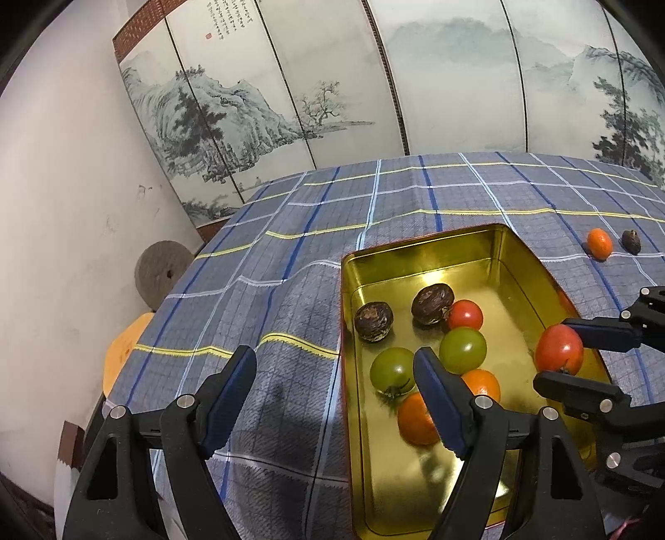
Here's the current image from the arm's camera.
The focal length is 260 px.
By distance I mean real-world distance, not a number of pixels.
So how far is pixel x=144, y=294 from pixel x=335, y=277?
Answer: Approximately 1.446 m.
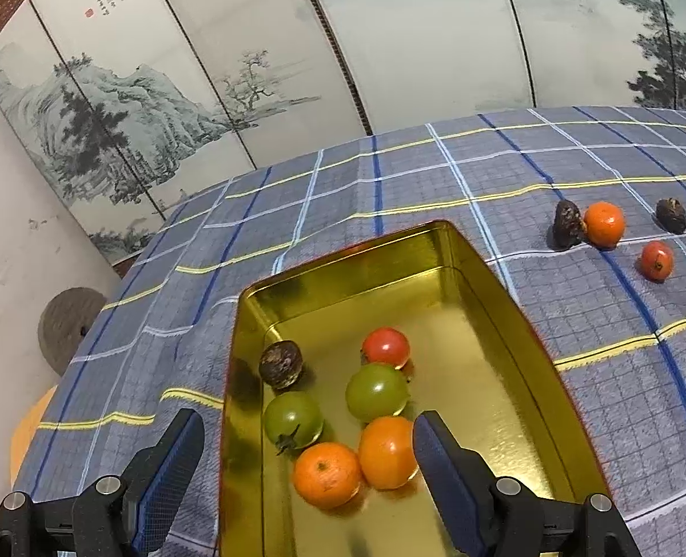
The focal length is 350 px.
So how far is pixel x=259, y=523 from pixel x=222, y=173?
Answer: Approximately 1.281 m.
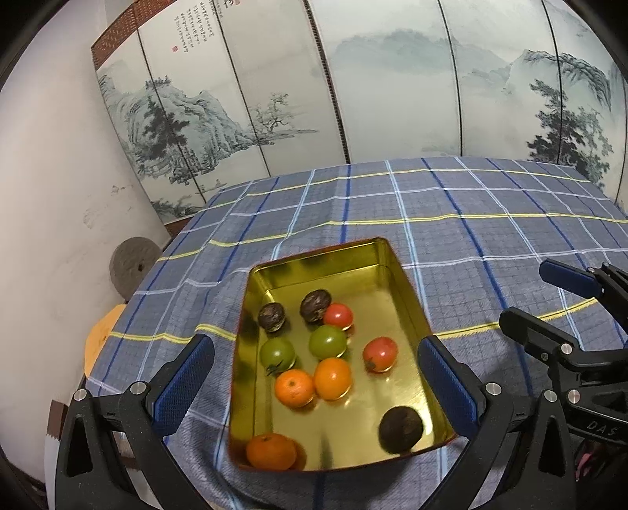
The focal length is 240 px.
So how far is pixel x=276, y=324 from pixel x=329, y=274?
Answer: Approximately 0.100 m.
